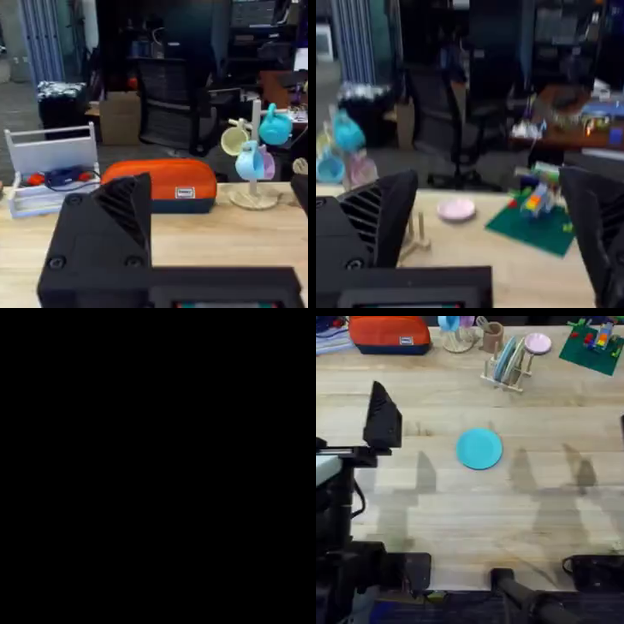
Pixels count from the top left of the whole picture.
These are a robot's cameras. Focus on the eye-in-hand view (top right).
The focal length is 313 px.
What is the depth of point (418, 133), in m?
2.276
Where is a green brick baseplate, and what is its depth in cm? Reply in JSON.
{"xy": [538, 224], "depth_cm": 62.1}
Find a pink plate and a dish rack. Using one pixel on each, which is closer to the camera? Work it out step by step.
Pink plate: at (457, 210), depth ≈ 65.7 cm
Dish rack: at (419, 234), depth ≈ 58.6 cm
Comparison: 58.6 < 65.7
Closer: dish rack
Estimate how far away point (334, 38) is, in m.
4.212
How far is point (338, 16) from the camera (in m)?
3.861
